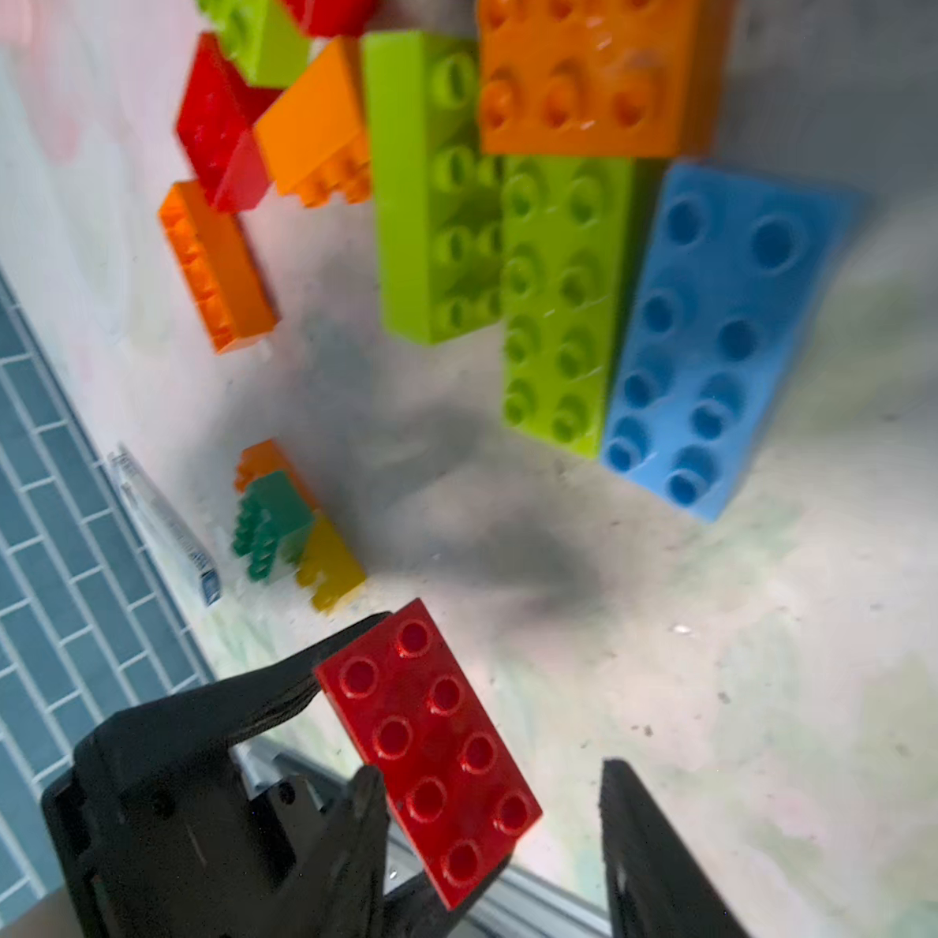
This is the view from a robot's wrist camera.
Query: Suppose the orange brick seen at (601, 65) is pushed on its right side, camera view. Does it slide toward the green brick seen at (433, 173)? Answer in JSON.
Result: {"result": "yes"}
Query: If this photo were flipped top to bottom, would the orange brick seen at (601, 65) appear to the left or right of the green brick seen at (433, 173)? Answer in JSON.
Result: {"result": "right"}
